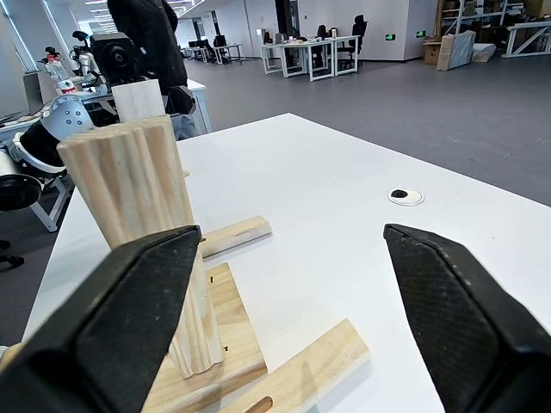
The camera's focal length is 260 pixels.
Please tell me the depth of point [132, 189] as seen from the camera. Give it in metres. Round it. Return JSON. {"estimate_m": 0.12}
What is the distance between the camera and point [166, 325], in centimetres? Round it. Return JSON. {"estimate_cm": 8}
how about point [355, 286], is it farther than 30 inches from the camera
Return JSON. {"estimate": false}
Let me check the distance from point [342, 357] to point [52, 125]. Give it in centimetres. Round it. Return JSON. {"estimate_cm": 40}
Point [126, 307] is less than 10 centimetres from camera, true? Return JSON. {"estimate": true}
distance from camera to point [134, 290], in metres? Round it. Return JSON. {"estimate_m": 0.06}
